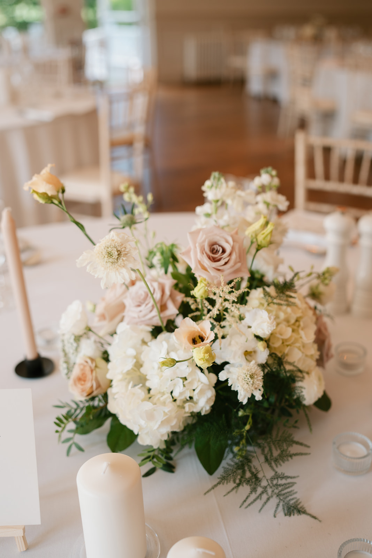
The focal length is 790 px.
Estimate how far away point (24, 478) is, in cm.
87.7
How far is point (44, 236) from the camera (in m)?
1.596
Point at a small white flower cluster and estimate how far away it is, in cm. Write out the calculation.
Location: (156, 384)
Opposite edges: (119, 325), (182, 429)
Size in pixels = √((182 - 119)² + (429 - 325)²) = 122 px
Real size ≈ 14.6 cm
Distance from the camera = focal length × real size / size in pixels = 790 × 14.6 / 122 = 94.5 cm
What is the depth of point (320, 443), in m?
1.029
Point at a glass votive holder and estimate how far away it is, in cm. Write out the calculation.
Location: (350, 358)
Opposite edges: (349, 341), (351, 375)
Size in pixels = √((351 - 349)² + (375 - 341)²) = 34 px
Real size ≈ 5.1 cm
Distance from the camera = focal length × real size / size in pixels = 790 × 5.1 / 34 = 118.5 cm
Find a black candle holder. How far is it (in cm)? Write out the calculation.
Location: (35, 368)
Opposite edges: (15, 370), (53, 365)
Size in pixels = √((53 - 15)² + (370 - 365)²) = 38 px
Real size ≈ 5.6 cm
Distance from the camera = focal length × real size / size in pixels = 790 × 5.6 / 38 = 116.4 cm
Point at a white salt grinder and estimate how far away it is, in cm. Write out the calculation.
Location: (338, 256)
Opposite edges: (337, 211), (340, 313)
Size in pixels = √((340 - 337)² + (313 - 211)²) = 102 px
Real size ≈ 16.3 cm
Distance from the camera = focal length × real size / size in pixels = 790 × 16.3 / 102 = 126.2 cm
